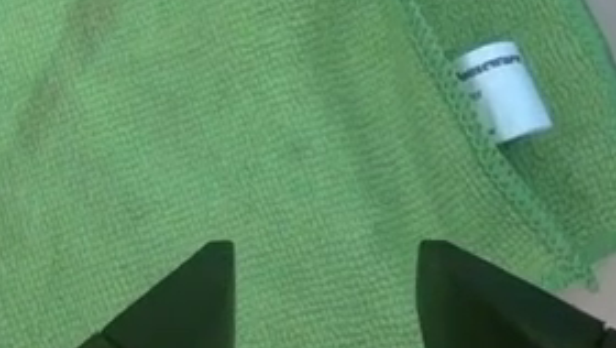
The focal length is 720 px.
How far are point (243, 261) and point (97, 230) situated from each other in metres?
0.04

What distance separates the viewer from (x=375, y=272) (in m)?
0.17

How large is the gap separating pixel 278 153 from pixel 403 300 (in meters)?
0.05

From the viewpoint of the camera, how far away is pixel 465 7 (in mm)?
178

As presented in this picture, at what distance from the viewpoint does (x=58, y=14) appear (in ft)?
0.59

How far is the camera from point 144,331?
7.3 cm

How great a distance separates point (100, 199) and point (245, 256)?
3.9cm

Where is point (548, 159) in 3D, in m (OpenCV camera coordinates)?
(0.057, -0.004, 0.174)

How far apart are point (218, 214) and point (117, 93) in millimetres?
40

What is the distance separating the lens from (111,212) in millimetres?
175

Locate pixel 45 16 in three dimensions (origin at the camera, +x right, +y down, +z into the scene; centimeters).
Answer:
(-6.9, -4.1, 18.0)

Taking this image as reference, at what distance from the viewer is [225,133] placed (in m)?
0.18

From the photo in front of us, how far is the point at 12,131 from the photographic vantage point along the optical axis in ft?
0.58

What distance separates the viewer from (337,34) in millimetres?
178

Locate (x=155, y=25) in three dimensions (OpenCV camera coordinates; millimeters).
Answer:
(-39, -38, 179)

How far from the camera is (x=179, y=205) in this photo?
0.17 meters
